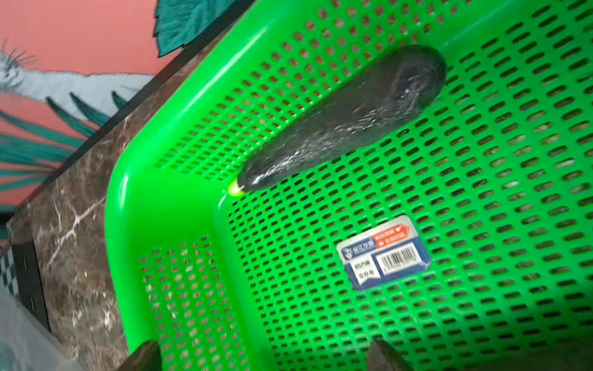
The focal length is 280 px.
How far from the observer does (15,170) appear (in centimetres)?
45.0

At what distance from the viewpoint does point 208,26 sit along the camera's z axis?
0.310 meters

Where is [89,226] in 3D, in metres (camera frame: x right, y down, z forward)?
(-0.328, 0.061, 0.401)

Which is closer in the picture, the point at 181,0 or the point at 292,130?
the point at 292,130

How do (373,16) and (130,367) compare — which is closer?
(130,367)

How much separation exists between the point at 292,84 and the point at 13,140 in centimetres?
47.0

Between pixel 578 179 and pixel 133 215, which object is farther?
pixel 133 215

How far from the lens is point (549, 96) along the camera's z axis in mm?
173

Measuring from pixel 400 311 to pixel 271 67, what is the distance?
0.172m

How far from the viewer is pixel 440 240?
0.627 feet

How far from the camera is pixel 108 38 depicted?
0.283m

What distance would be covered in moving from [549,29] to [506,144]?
5.8 cm

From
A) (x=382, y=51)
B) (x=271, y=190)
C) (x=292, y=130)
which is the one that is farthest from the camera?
(x=271, y=190)

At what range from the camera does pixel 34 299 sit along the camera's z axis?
467mm

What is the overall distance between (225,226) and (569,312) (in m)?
0.236

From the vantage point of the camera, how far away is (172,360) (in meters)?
0.199

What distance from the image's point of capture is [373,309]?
0.208 m

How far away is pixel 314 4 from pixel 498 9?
112 mm

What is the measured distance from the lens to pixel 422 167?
195mm

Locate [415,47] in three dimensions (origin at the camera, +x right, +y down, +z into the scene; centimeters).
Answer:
(6.5, -7.1, 16.8)

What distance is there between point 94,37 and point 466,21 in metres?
0.332

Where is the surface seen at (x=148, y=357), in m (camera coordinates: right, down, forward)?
(-0.045, 0.048, 0.078)

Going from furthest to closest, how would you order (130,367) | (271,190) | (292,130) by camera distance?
(271,190)
(292,130)
(130,367)
